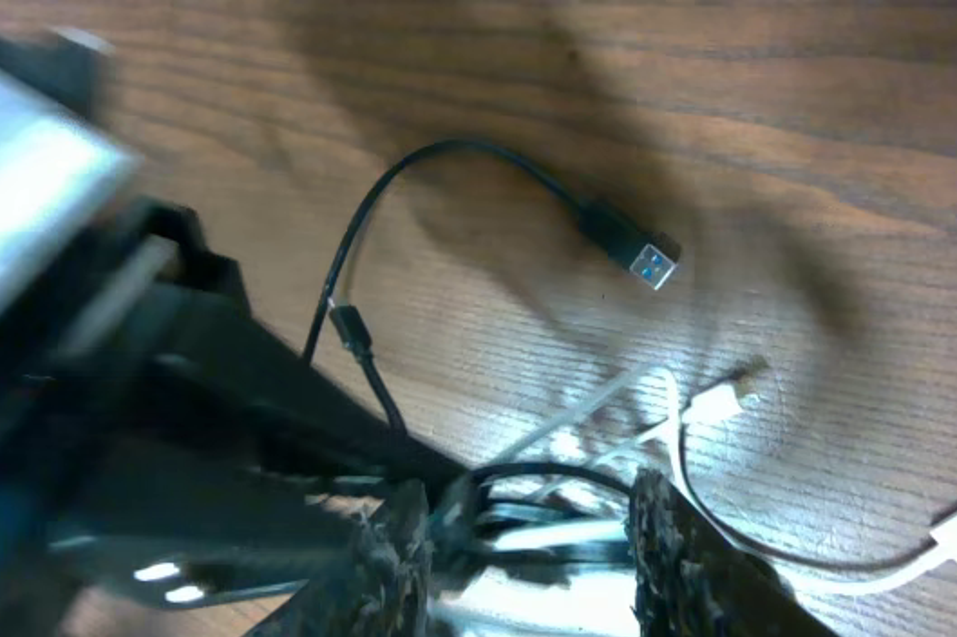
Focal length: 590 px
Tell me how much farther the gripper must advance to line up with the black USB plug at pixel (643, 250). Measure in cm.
13.4
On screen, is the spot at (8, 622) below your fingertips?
Yes.
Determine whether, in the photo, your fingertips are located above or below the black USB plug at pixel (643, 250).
Below.
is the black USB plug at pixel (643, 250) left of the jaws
No.
